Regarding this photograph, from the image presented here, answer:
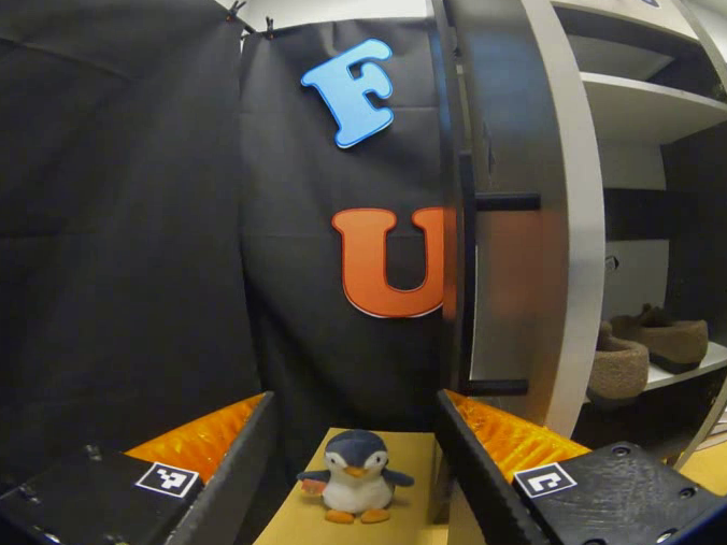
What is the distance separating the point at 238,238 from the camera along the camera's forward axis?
2.576ft

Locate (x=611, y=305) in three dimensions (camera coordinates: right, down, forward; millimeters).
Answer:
(482, 85, 542)

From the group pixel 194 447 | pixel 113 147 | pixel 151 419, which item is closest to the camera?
pixel 194 447

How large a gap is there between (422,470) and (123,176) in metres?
0.872

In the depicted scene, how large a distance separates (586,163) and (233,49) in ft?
3.142

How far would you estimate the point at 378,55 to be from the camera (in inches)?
29.96

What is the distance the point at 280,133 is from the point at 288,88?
0.167m

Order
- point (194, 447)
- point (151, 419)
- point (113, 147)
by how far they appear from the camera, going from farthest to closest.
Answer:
1. point (151, 419)
2. point (113, 147)
3. point (194, 447)

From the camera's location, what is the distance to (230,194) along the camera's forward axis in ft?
2.455

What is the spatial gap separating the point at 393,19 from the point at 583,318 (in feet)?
3.488

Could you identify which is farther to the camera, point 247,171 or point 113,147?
point 247,171

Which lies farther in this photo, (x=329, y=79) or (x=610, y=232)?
(x=329, y=79)

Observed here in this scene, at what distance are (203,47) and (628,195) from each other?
1024mm

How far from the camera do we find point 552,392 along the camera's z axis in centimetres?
11.0

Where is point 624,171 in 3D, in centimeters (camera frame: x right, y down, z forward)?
(51.2, -21.3, 50.1)

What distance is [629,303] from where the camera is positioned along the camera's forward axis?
533mm

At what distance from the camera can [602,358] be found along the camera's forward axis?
1.045ft

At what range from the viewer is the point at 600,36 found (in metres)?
0.330

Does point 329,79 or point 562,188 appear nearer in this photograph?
point 562,188

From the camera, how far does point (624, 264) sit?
52.7 cm

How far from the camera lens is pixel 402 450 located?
65.3cm

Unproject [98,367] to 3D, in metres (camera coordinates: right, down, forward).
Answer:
(-0.498, 0.215, 0.482)

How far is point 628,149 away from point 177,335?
1.026 metres
